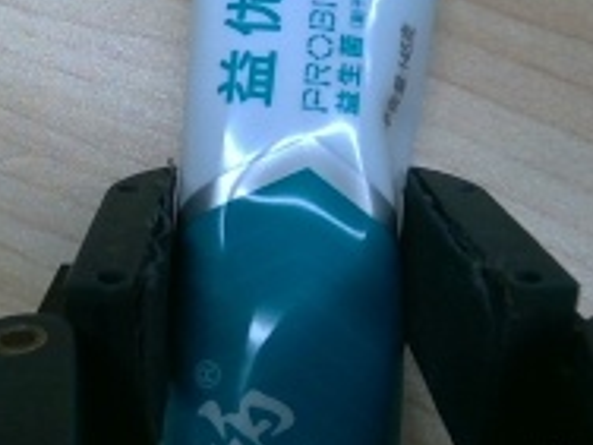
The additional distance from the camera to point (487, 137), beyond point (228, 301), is 4 cm.
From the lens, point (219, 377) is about 8 cm away.
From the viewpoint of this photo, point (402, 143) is 9 cm away.
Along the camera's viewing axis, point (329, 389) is 8 cm out.
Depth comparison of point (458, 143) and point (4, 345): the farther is point (458, 143).
